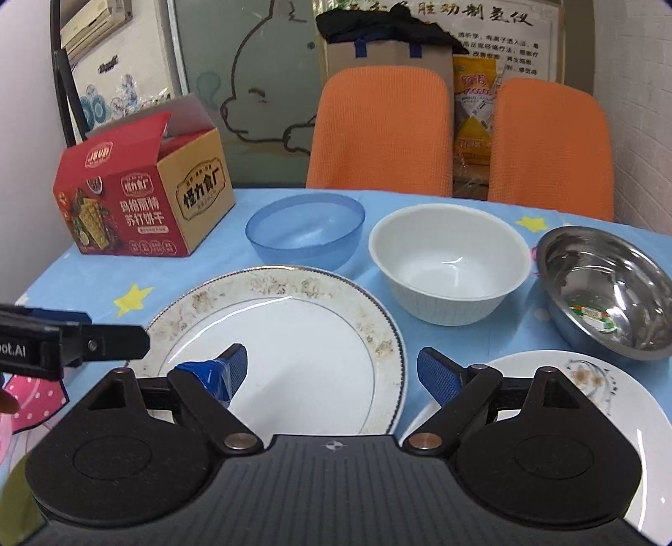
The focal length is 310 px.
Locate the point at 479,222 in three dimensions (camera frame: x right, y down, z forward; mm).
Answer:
(115, -40, 234)

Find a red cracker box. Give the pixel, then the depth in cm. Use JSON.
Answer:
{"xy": [141, 200], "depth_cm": 27.5}

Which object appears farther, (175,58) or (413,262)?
(175,58)

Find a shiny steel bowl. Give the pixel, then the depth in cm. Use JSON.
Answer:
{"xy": [606, 289], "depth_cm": 18.6}

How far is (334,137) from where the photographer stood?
75.8 centimetres

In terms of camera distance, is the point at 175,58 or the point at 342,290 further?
the point at 175,58

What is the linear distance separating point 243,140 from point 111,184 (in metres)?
1.303

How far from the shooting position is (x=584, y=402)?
6.1 cm

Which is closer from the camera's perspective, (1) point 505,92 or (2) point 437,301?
(2) point 437,301

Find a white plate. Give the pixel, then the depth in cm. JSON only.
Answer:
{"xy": [293, 357], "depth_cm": 20.0}

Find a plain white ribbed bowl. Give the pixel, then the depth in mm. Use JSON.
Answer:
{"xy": [450, 268], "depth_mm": 254}

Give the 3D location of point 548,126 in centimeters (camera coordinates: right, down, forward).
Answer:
(52.6, -36.2, 59.0)

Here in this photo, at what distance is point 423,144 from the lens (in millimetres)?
676

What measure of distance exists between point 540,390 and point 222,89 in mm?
1638

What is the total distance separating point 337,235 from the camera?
0.974 ft

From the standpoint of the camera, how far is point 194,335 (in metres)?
0.211

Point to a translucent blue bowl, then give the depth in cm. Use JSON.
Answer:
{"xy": [306, 234], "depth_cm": 31.0}

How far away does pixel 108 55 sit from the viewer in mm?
1237

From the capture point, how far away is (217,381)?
101 mm

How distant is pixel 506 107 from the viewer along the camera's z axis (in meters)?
0.610

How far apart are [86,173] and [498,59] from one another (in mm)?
1248

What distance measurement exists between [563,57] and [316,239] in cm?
123.6
